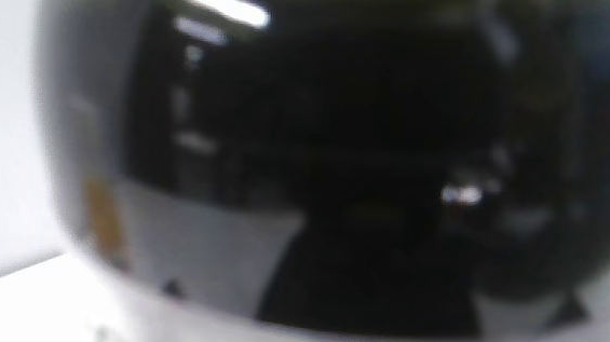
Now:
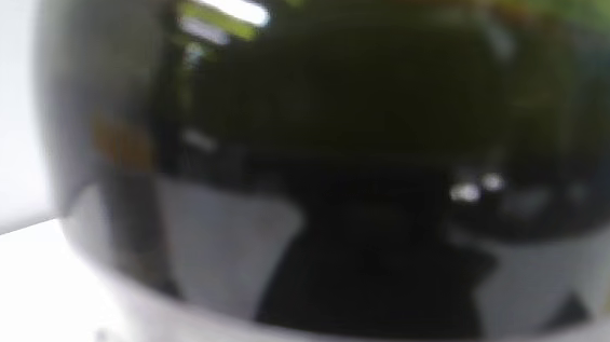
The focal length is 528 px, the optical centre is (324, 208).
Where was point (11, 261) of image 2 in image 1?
[5, 294]
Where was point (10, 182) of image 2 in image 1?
[3, 228]
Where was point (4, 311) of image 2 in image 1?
[0, 336]
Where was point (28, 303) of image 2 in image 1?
[19, 330]
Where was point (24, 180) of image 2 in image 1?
[15, 226]
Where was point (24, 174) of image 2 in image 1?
[15, 220]
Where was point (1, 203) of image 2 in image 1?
out of view
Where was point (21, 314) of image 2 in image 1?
[13, 339]
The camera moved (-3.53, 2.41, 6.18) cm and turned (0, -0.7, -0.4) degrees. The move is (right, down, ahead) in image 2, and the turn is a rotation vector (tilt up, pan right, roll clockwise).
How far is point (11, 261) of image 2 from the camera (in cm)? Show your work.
In image 1: (5, 294)
Lens distortion: small
With the camera's turn undone = (5, 294) rotated by (0, 0.7, 0.4) degrees = (13, 291)
Shift in y = 291 - 261 = 30 px
Pixels from centre = 291 - 208 = 83 px
Depth = (focal length * move down - pixels from centre * move ahead) / shift = (528 * 2.41 - 83 * 6.18) / 30 = (1272.48 - 512.94) / 30 = 759.54 / 30 = 25.3 cm
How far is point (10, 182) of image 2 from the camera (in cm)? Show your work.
In image 1: (3, 228)
Lens distortion: small
With the camera's turn undone = (3, 228) rotated by (0, 0.7, 0.4) degrees = (12, 226)
Shift in y = 226 - 182 = 44 px
Pixels from centre = 226 - 208 = 18 px
Depth = (focal length * move down - pixels from centre * move ahead) / shift = (528 * 2.41 - 18 * 6.18) / 44 = (1272.48 - 111.24) / 44 = 1161.24 / 44 = 26.4 cm
